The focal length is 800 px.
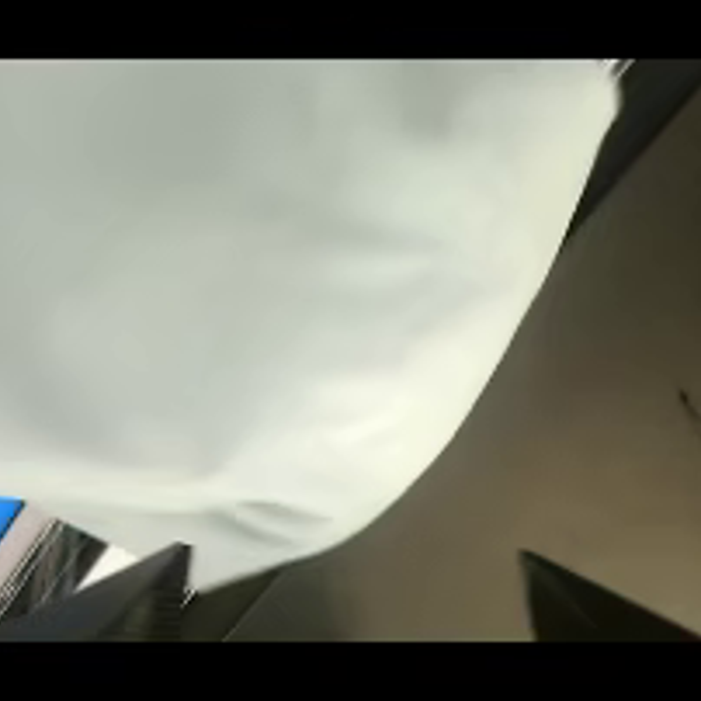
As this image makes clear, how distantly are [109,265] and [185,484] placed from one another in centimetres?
9.5

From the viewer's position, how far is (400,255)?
11.99 inches

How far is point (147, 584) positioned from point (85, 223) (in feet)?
0.546

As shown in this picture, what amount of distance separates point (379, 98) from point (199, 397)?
12.8 cm

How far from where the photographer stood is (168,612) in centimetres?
14.7

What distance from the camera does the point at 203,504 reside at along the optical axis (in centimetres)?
33.1

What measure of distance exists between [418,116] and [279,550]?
0.191 meters

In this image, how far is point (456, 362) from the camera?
33.6 centimetres

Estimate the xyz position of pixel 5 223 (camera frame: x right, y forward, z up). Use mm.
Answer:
(-114, 260, 42)

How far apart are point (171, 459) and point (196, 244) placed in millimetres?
88

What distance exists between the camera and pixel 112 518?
0.323 m

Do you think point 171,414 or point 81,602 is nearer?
point 81,602

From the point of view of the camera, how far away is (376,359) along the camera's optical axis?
0.319 m

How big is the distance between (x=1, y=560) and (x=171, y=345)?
0.411 ft

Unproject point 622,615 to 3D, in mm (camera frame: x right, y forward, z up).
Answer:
(43, 126, -42)

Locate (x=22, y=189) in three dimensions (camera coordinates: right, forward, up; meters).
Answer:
(-0.107, 0.258, 0.053)

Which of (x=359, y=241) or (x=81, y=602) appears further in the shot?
(x=359, y=241)

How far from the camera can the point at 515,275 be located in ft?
1.079

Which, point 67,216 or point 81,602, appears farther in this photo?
point 67,216

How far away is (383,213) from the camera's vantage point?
297 millimetres

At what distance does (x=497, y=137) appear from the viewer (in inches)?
11.79
